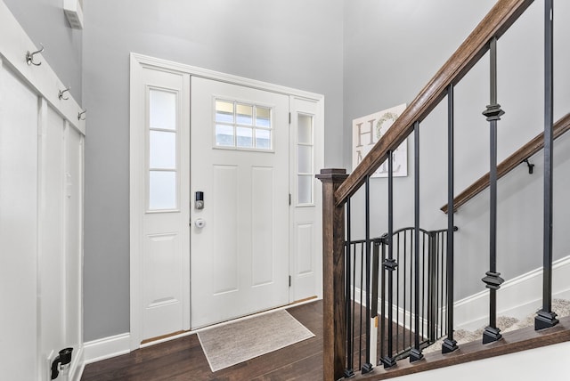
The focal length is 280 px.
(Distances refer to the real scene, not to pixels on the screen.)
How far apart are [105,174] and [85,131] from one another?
1.05ft

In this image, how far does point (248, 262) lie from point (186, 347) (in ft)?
2.71

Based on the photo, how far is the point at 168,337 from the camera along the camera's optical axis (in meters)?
2.20

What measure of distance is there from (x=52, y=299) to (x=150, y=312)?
0.98 metres

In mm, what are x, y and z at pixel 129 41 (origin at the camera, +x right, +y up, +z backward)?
(-1161, 1115, -2076)

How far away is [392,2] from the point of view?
101 inches

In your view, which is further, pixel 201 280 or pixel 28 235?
pixel 201 280

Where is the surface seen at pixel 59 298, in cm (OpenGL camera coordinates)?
(-112, -54, -137)

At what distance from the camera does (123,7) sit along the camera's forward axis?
2.05 m

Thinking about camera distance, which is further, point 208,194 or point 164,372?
point 208,194

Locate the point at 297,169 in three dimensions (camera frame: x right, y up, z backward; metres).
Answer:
(0.14, 0.22, -2.92)

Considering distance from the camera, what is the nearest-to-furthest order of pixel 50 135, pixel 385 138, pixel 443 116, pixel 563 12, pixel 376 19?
1. pixel 385 138
2. pixel 50 135
3. pixel 563 12
4. pixel 443 116
5. pixel 376 19

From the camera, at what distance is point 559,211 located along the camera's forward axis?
1633 mm

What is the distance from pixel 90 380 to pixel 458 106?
313cm

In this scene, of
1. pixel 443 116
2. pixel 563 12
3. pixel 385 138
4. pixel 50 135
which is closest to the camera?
pixel 385 138

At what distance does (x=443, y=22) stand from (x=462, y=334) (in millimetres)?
2271

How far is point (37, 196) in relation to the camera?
1121 mm

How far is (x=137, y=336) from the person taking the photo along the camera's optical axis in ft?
6.83

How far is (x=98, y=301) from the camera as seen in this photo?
1.97 meters

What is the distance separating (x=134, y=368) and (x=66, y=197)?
1.23 m

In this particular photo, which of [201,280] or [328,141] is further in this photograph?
[328,141]

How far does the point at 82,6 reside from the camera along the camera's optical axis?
72.9 inches

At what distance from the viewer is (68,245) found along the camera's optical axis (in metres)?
1.53
